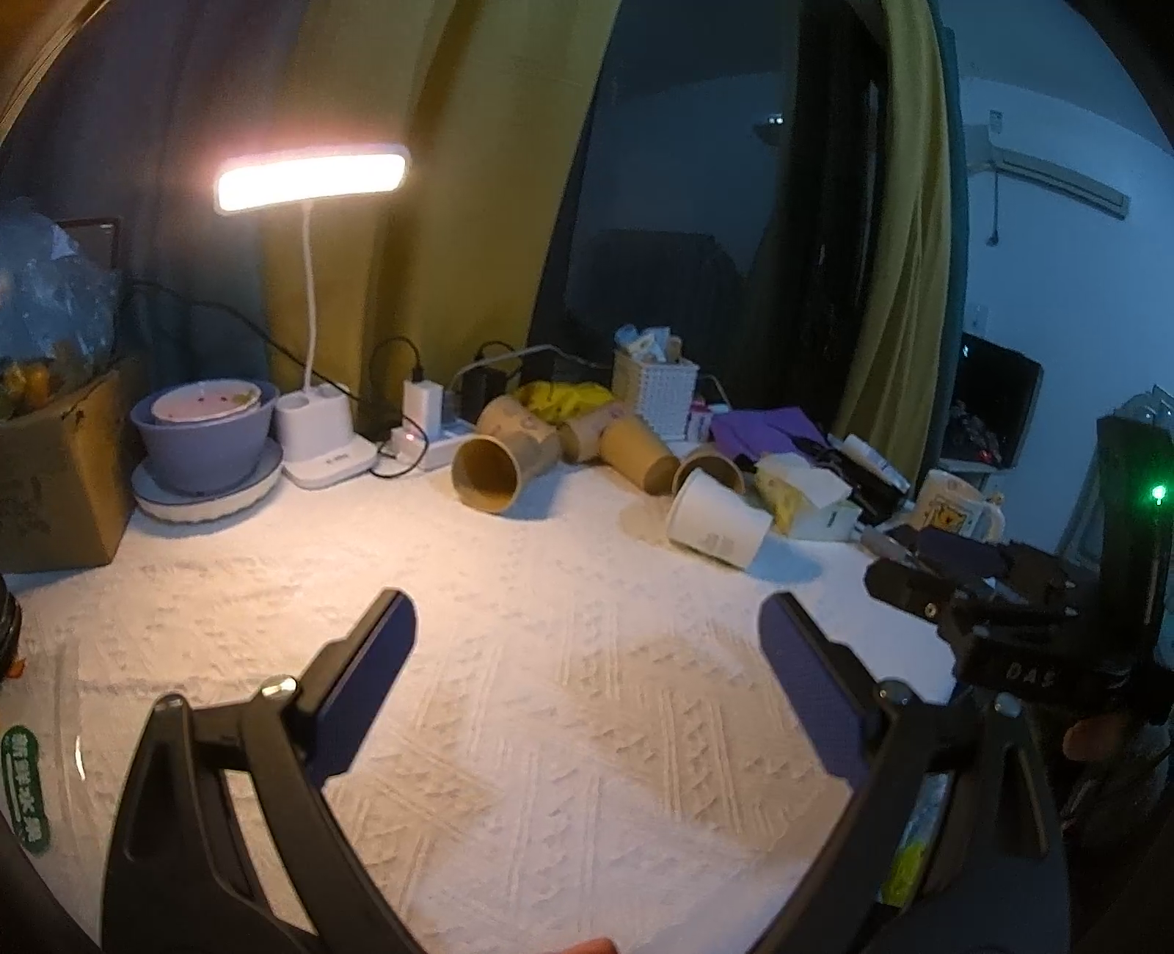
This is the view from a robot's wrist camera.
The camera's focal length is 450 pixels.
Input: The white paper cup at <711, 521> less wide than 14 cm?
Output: Yes.
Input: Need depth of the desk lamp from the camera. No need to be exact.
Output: 43 cm.
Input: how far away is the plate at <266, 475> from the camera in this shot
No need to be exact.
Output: 34 cm.
